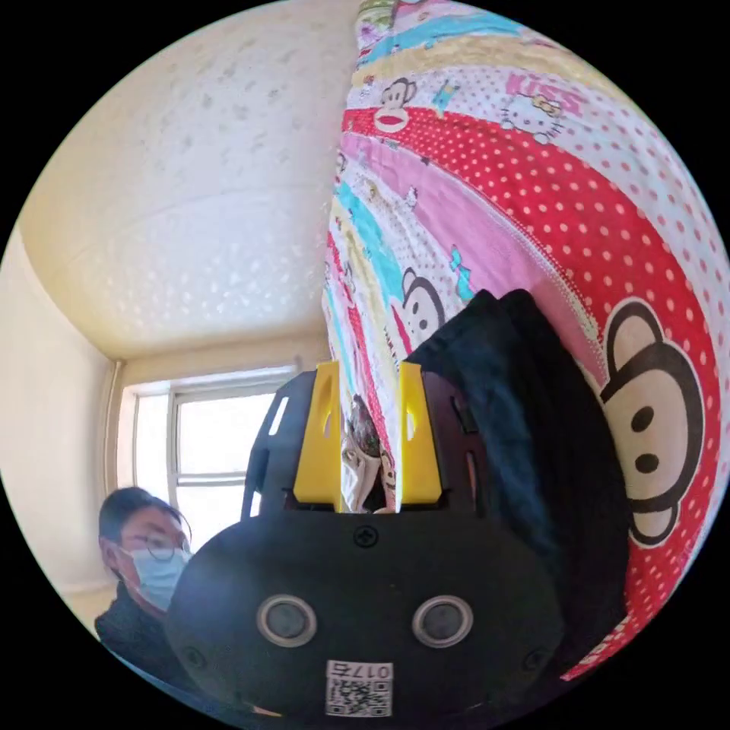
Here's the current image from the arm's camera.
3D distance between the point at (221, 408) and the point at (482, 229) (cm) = 223.1
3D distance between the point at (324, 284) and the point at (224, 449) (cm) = 165.1
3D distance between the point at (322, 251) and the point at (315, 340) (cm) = 90.0
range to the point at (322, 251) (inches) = 46.7
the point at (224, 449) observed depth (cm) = 160.6
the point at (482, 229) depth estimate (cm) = 20.2
